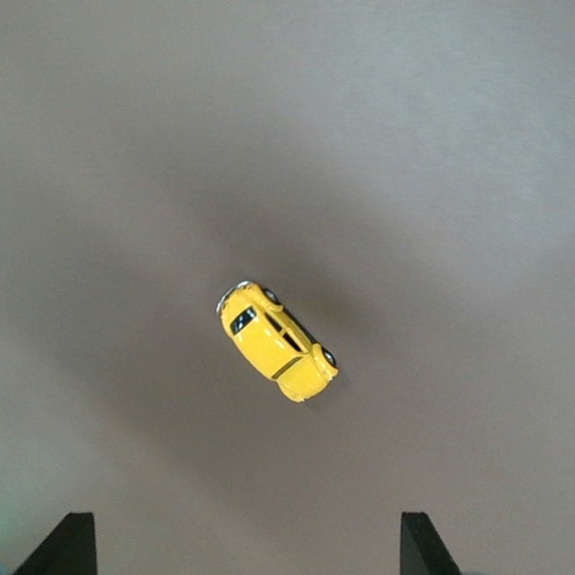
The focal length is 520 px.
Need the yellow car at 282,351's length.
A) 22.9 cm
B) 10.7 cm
B) 10.7 cm
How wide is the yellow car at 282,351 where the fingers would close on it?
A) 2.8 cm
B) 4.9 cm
B) 4.9 cm
